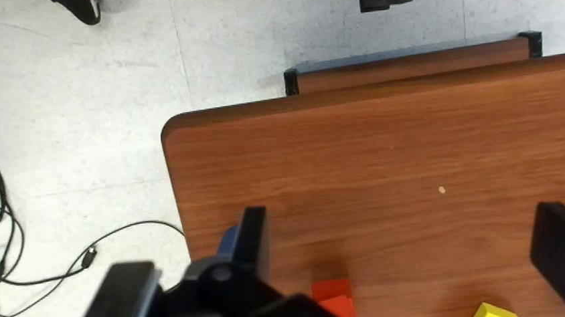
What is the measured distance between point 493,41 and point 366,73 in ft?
0.98

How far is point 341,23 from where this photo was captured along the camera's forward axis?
3.388ft

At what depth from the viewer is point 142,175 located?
1.18m

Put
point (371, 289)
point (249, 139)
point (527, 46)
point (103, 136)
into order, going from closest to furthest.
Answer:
1. point (249, 139)
2. point (371, 289)
3. point (527, 46)
4. point (103, 136)

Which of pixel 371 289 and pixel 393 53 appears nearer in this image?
pixel 371 289

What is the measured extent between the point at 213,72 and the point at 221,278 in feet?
3.28

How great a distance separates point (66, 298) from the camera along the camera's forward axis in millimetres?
1322

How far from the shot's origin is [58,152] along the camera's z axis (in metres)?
1.18

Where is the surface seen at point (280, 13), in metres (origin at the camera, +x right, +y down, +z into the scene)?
(-0.002, -0.302, 1.033)

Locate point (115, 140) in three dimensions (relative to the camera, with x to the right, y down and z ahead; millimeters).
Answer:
(-378, -41, 1153)

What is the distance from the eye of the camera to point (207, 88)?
3.581ft

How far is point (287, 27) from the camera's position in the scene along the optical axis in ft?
3.41

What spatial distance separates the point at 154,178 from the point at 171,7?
39.2 centimetres

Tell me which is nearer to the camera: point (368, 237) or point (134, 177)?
point (368, 237)

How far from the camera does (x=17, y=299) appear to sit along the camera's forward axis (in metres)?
1.33

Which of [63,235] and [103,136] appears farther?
[63,235]

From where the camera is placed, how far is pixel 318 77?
0.99 metres

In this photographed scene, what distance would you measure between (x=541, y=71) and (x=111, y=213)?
1096mm

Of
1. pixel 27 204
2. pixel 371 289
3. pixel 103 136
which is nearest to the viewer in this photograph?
pixel 371 289

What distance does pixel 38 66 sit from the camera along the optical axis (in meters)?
1.12

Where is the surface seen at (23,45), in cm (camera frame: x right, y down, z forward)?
(-55.2, -24.3, 110.5)

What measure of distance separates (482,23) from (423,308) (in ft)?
2.70

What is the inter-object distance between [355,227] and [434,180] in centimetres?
6.6
